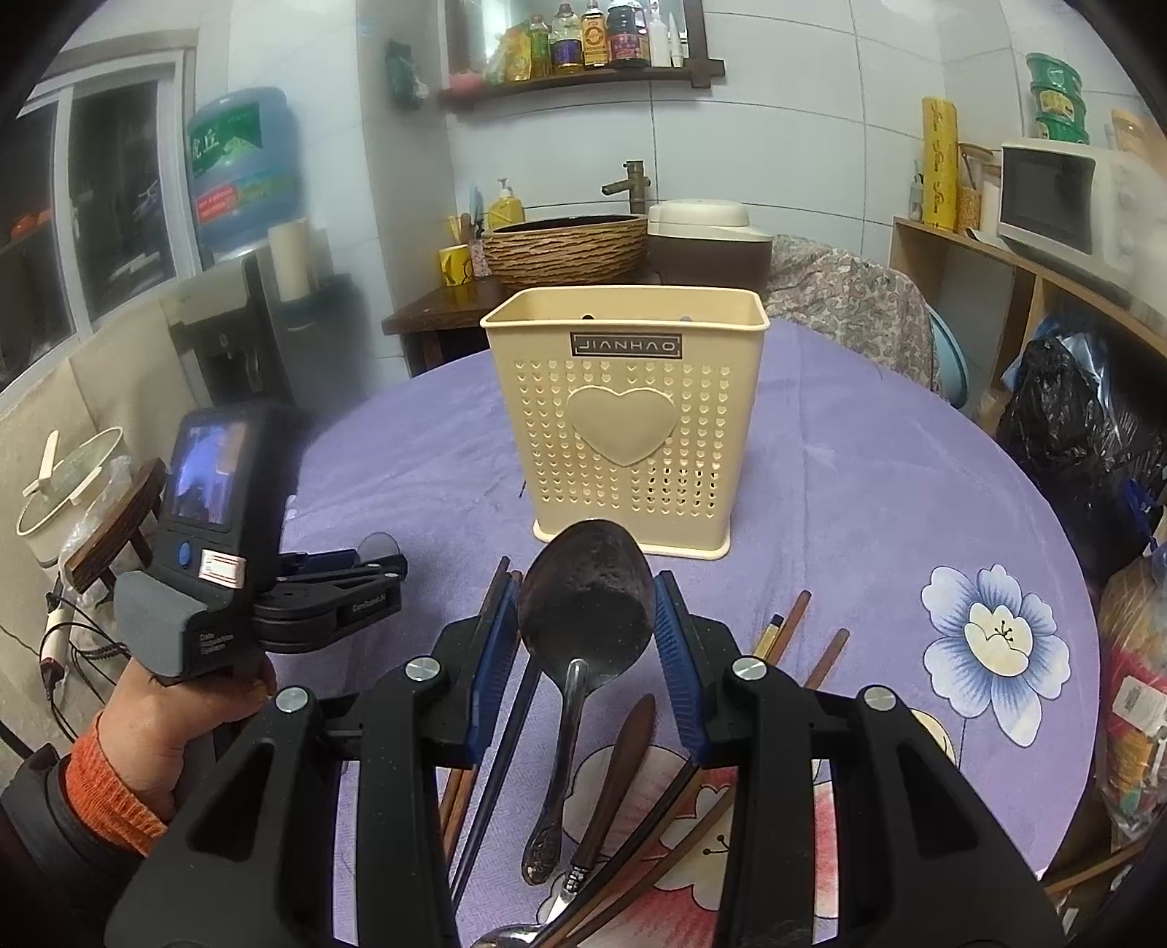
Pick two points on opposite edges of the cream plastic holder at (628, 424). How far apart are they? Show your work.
True size ≈ 12.8 cm
Edge pixels: (505, 401), (747, 427)
Apparent size = √((747 - 505)² + (427 - 401)²) = 243 px
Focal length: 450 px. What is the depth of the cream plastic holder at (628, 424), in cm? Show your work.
Distance = focal length · true size / apparent size = 450 · 12.8 / 243 = 23.7 cm
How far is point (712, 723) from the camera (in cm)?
6.8
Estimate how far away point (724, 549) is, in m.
0.275
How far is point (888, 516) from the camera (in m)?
0.283
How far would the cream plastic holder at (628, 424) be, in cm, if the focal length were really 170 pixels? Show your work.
Distance = focal length · true size / apparent size = 170 · 12.8 / 243 = 9.0 cm
